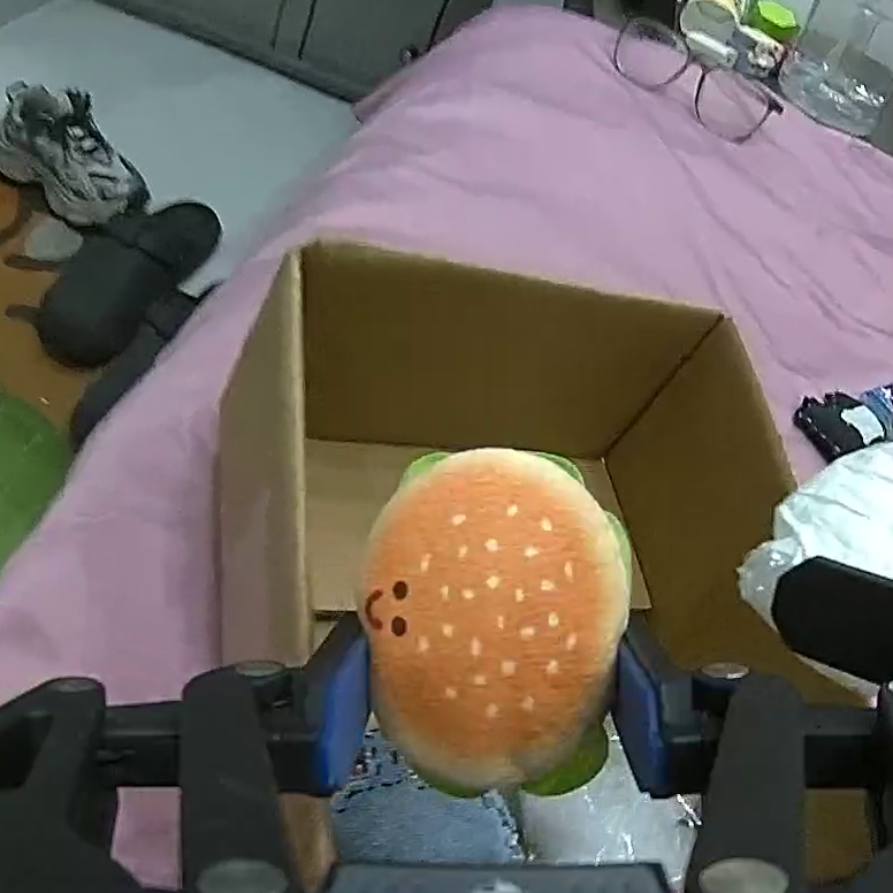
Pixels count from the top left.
Which is at a greater distance from the camera, the plush hamburger or the cardboard box?
The cardboard box.
How much is the width of the plush hamburger? No need to be exact.
Approximately 4 cm.
If you measured straight from the plush hamburger @ (493, 566) to the cardboard box @ (378, 359) with a ruler, what would you get? No need to be exact.
Approximately 17 cm.
